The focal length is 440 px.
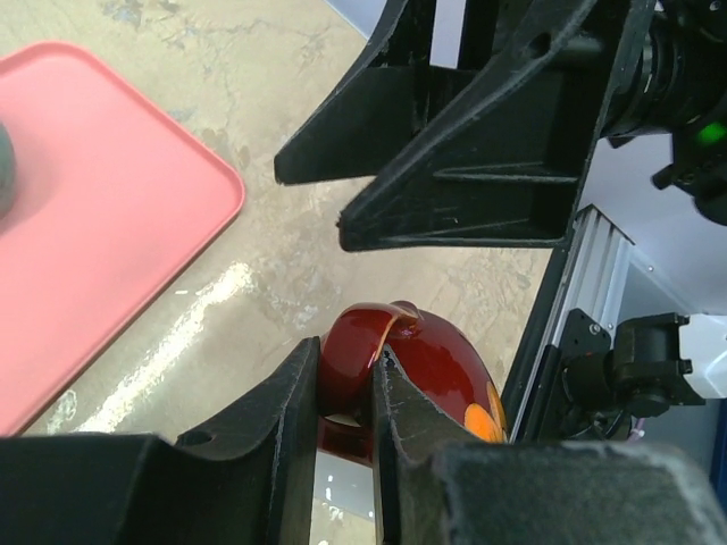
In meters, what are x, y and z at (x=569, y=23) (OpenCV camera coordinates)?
(0.055, -0.070, 0.120)

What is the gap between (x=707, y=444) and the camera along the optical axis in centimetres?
59.5

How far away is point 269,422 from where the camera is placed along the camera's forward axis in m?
0.080

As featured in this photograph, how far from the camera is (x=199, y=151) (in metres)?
0.417

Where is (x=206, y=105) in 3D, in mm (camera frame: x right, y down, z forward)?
(-167, -173, 445)

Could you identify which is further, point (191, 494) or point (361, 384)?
point (361, 384)

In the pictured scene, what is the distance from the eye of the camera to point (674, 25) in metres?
0.181

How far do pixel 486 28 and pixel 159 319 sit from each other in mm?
312

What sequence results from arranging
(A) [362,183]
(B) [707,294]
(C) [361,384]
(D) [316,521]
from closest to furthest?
(C) [361,384]
(D) [316,521]
(A) [362,183]
(B) [707,294]

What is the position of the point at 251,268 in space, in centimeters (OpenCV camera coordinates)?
(-11.0, -0.7, 40.8)

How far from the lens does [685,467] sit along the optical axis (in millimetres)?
32

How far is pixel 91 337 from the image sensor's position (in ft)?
1.080

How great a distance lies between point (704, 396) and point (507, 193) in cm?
37.4

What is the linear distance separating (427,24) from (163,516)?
0.210m

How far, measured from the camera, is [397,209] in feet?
0.456

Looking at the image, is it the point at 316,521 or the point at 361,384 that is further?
the point at 316,521

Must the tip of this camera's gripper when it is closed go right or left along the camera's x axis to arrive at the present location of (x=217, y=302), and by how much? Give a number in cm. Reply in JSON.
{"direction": "left", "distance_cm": 12.5}

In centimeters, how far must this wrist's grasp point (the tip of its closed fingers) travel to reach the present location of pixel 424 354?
3.4

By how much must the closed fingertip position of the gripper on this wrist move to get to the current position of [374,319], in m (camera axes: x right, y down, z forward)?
(0.009, -0.011, -0.012)

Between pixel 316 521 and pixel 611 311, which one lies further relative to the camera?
pixel 611 311

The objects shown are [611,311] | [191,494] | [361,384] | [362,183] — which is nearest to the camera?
[191,494]

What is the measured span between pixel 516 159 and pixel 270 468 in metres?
0.123

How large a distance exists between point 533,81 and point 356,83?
0.084 m

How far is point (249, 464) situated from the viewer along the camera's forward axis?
0.058 metres

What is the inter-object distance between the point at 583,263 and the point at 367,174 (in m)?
0.510

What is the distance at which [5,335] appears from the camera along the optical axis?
307mm

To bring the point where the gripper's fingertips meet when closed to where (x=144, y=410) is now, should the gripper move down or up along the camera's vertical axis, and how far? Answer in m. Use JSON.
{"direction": "down", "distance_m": 0.077}
